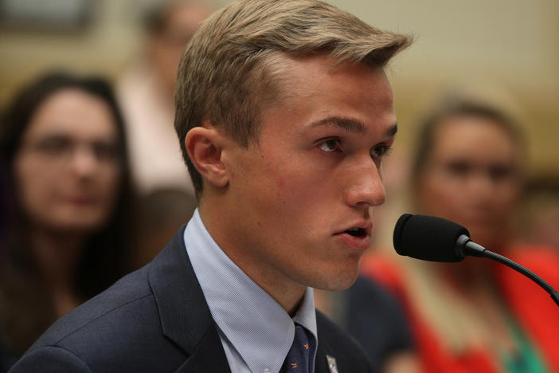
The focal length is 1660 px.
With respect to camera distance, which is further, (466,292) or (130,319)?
(466,292)

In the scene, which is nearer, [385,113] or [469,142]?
[385,113]

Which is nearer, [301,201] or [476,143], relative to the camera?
[301,201]

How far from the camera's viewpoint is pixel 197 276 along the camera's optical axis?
2.80 metres

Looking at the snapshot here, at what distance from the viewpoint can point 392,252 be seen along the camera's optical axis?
6.37 m

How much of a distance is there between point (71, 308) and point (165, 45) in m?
2.42

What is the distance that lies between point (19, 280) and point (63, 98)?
82 centimetres

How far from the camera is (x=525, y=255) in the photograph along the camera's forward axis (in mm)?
6070

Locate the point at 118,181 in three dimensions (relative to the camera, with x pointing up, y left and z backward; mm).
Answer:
(17, 517, -5309)

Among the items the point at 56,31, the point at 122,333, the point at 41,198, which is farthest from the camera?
the point at 56,31

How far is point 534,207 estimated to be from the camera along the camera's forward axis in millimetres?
12461

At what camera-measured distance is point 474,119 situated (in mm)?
5926

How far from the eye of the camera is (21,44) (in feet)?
32.1

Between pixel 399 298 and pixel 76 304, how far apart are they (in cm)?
114

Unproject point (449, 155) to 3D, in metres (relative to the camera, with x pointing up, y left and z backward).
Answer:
(0.11, -0.60, -5.80)

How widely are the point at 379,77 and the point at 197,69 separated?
13.2 inches

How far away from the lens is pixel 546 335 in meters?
5.60

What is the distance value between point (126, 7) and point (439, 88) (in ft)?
7.68

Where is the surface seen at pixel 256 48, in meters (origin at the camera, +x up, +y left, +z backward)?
(0.23, 0.04, -2.75)

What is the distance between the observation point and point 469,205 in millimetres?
5637

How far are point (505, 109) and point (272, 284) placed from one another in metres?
3.29

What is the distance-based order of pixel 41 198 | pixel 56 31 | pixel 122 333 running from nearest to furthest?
pixel 122 333
pixel 41 198
pixel 56 31

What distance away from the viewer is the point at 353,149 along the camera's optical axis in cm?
273
